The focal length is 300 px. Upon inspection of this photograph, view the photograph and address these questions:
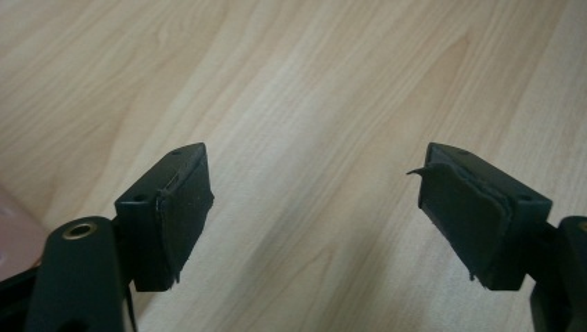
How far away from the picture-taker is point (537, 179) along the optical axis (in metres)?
0.134

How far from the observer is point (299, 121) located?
0.504 feet

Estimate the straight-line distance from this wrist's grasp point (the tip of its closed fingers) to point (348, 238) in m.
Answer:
0.035

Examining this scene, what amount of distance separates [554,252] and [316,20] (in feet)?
0.554

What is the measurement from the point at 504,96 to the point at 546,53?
4.2cm

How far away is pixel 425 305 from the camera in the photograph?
4.50 inches

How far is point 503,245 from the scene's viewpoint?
2.70 inches

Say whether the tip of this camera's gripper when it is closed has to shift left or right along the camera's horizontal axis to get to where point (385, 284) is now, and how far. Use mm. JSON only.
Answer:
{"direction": "right", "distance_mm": 26}

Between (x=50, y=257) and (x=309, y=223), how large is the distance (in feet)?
0.298

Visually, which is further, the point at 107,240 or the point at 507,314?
the point at 507,314

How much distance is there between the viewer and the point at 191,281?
0.404 feet

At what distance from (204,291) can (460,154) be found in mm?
107

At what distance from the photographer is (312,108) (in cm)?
15.6

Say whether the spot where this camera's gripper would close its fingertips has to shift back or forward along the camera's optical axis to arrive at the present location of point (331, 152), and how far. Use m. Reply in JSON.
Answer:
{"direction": "forward", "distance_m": 0.033}

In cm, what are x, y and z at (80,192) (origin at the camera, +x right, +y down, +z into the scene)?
(-10.2, 1.3, 14.3)

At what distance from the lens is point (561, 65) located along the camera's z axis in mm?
160

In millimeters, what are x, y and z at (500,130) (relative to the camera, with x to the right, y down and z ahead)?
(101, -17, 145)

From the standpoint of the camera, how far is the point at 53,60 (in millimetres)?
184

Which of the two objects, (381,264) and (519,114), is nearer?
(381,264)

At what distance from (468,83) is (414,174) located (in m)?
0.064

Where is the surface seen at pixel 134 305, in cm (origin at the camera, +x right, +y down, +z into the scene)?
(-6.4, 5.6, 12.0)

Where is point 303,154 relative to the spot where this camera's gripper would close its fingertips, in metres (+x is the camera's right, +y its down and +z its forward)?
(-0.005, -0.008, 0.034)

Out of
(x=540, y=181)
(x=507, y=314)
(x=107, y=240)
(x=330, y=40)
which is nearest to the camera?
(x=107, y=240)

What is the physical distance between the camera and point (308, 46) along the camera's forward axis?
0.577 feet

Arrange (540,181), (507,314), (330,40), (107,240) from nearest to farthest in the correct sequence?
(107,240) → (507,314) → (540,181) → (330,40)

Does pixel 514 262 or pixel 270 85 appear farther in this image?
pixel 270 85

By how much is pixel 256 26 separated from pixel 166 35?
0.187 ft
